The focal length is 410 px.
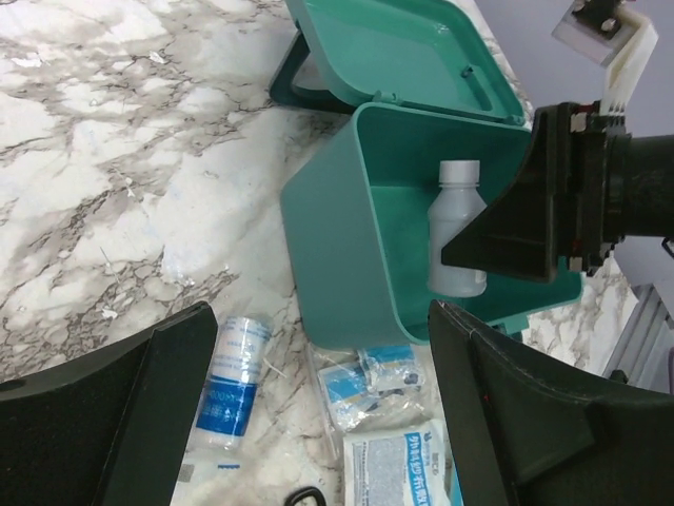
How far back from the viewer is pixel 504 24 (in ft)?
2.102

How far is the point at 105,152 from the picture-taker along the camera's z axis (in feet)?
0.950

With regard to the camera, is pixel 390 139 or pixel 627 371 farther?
pixel 627 371

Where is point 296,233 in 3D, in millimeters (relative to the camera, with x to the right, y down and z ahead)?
(-36, -20, 331)

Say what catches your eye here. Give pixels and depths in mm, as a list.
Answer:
- kit (349, 227): 265 mm
- white bottle (459, 227): 293 mm
- blue-and-white roll (232, 384): 266 mm

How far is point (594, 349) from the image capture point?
1.859ft

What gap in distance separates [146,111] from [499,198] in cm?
26.4

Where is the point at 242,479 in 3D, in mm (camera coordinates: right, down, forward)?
(-69, 154, 286)

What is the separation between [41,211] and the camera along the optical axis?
26.0cm

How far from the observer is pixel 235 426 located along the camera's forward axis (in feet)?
0.852

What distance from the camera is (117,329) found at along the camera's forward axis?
26.7 centimetres

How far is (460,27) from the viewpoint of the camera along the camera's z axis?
42.6 centimetres

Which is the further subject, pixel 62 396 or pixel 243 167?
pixel 243 167

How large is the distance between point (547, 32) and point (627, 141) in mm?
493

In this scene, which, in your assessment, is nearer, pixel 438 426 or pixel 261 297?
pixel 261 297

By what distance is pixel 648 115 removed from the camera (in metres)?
0.577

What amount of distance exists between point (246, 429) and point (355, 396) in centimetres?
8.7

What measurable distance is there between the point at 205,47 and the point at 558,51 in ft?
1.737
